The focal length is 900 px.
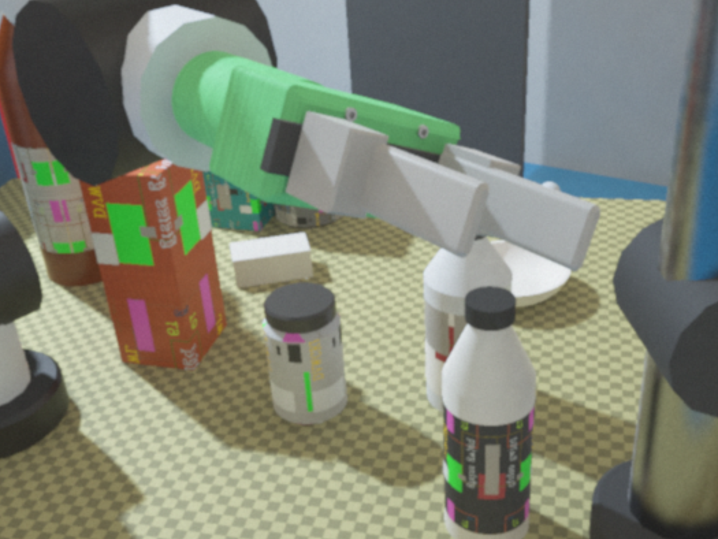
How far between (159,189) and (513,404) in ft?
1.105

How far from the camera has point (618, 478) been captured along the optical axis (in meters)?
0.598

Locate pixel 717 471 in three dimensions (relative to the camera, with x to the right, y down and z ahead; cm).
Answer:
(20.5, 11.6, 51.9)

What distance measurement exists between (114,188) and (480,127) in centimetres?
158.9

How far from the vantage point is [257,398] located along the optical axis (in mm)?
756

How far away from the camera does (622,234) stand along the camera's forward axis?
3.196 ft

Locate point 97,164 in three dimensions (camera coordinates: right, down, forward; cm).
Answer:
(-12.8, -5.1, 43.9)

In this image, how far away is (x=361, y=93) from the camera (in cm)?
223.3

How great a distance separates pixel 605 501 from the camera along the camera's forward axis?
22.83 inches

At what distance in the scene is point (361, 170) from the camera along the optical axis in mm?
278

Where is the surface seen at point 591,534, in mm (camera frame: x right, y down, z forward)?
(151, 172, 586)

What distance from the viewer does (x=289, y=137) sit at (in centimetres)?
29.0

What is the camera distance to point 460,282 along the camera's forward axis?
66.5 cm

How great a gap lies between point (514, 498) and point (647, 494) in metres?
0.081

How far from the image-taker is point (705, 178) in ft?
1.445

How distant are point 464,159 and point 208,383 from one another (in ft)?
1.661
